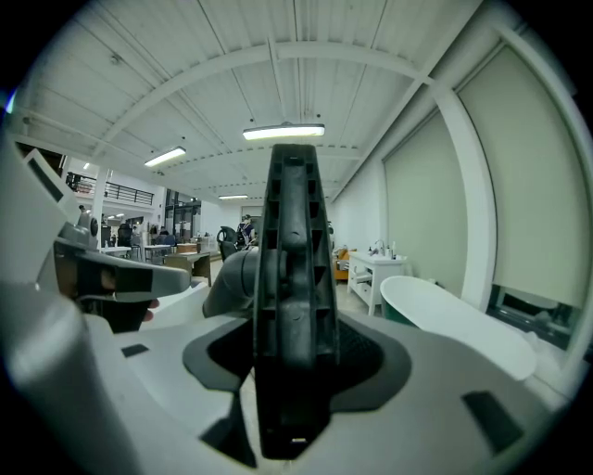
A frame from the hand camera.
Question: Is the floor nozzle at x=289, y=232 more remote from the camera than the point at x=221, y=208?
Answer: no

